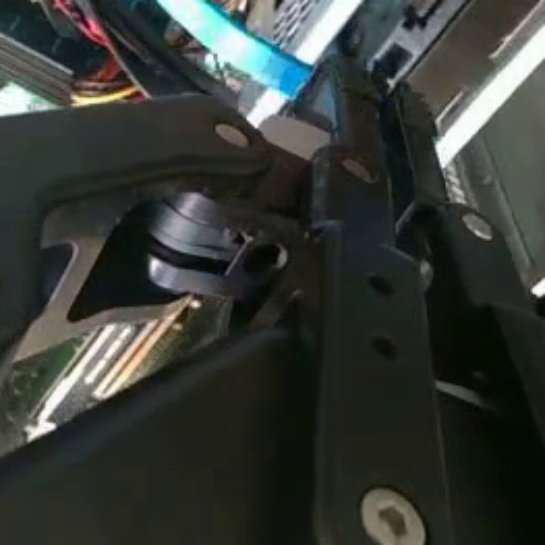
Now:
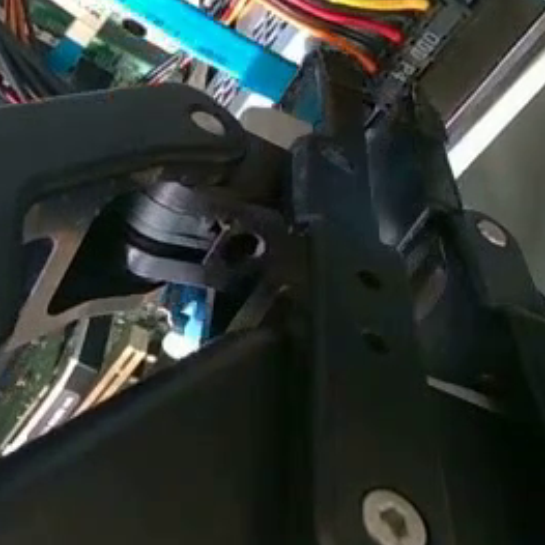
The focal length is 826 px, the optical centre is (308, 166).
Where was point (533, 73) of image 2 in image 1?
out of view
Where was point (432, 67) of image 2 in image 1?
out of view
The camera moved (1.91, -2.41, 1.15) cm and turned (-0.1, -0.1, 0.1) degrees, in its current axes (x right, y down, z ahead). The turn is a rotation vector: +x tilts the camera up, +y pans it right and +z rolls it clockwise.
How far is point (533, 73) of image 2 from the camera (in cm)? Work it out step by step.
Same point in image 1: out of view, so can't triangulate
Estimated depth ≈ 15.7 cm
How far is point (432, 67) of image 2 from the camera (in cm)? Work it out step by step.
Same point in image 1: out of view, so can't triangulate
Estimated depth ≈ 15.9 cm
